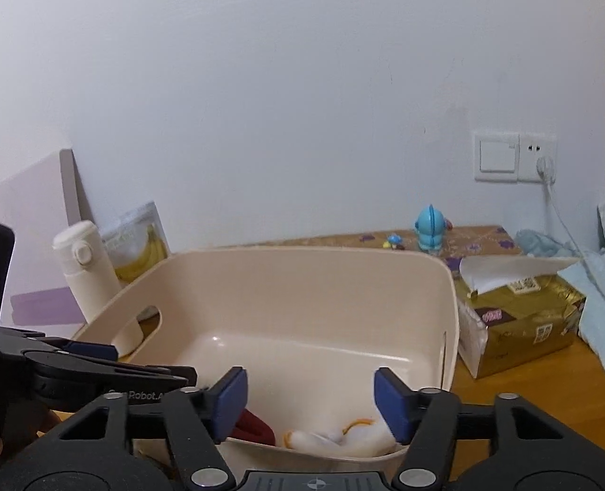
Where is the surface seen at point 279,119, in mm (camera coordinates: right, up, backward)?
(-40, 214, -567)

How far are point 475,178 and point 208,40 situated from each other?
51.7cm

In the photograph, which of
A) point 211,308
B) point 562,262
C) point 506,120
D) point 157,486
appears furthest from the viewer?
point 506,120

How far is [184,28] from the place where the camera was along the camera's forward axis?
50.8 centimetres

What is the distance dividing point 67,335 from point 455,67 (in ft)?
3.19

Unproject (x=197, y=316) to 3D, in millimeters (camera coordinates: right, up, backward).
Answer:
(-122, -80, -392)

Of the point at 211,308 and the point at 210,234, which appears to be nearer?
the point at 211,308

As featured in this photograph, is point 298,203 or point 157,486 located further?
point 298,203

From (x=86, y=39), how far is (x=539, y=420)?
81.7cm

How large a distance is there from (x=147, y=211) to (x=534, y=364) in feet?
1.76

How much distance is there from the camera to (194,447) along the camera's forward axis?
0.207 ft

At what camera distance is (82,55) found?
534mm

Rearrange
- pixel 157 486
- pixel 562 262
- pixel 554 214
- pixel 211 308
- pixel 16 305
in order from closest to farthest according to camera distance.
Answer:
pixel 157 486, pixel 562 262, pixel 211 308, pixel 554 214, pixel 16 305

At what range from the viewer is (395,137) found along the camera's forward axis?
1.818ft

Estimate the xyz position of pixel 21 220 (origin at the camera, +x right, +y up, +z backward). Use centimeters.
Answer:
(-65.8, 8.7, -63.6)

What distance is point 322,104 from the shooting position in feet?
1.80

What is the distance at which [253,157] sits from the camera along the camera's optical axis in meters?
0.60

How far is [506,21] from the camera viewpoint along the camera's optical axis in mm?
431

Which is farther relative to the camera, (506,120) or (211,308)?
(506,120)

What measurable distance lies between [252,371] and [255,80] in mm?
453

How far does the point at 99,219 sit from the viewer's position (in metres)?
0.69

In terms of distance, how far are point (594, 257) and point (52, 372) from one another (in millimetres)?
598

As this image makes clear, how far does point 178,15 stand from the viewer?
19.60 inches
